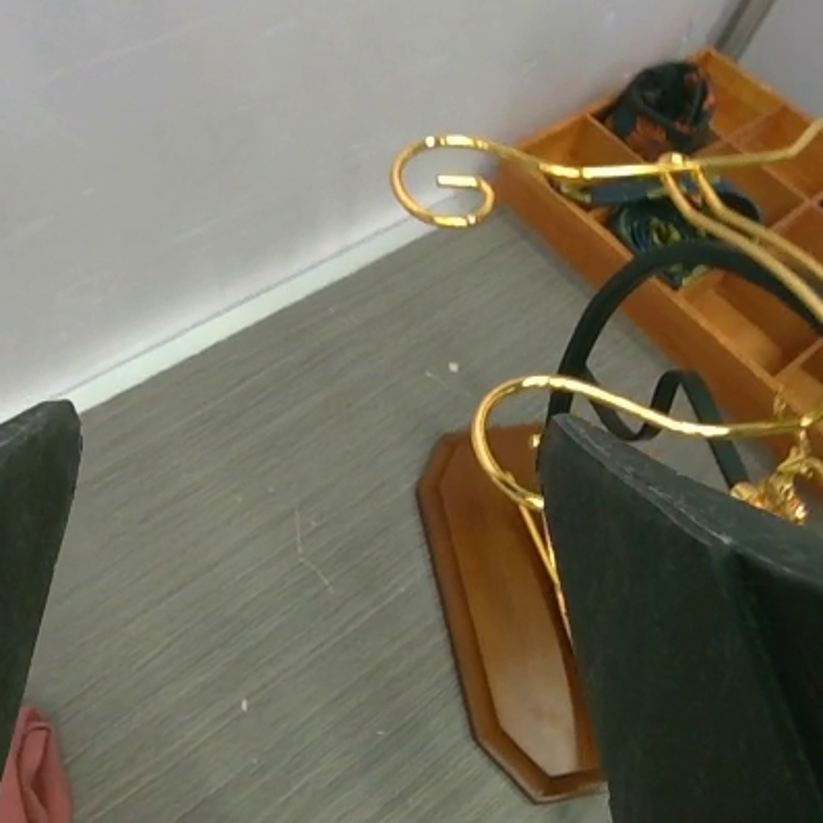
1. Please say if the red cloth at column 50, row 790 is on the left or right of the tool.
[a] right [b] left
b
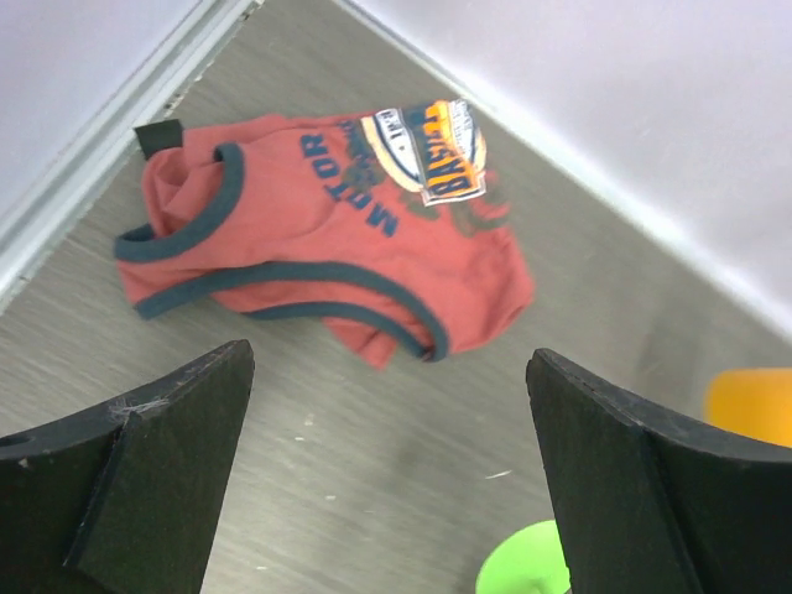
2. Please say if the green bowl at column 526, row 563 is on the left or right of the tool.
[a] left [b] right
b
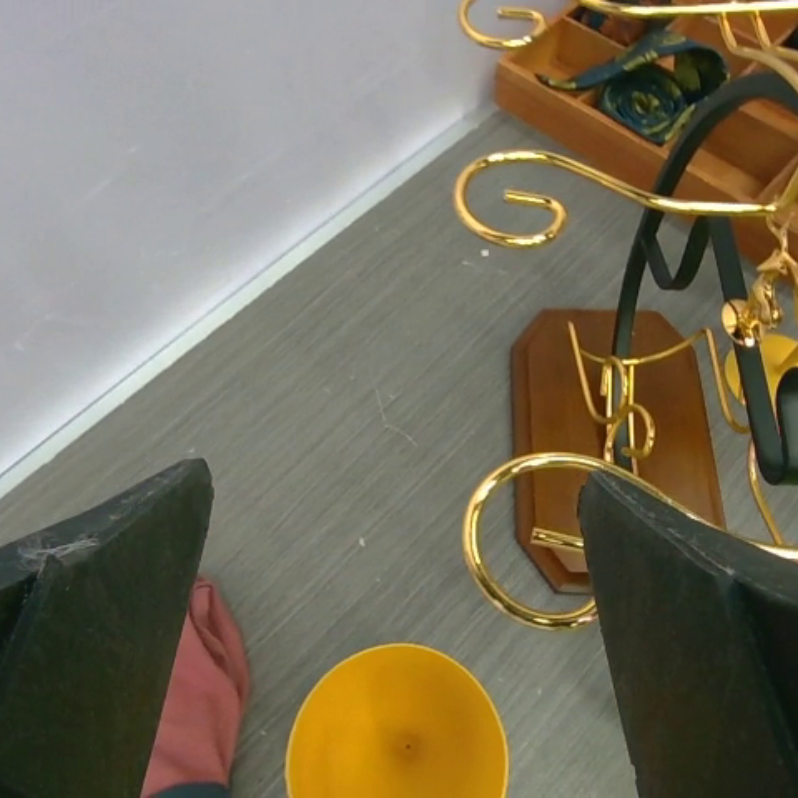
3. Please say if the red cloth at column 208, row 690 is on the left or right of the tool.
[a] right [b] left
b
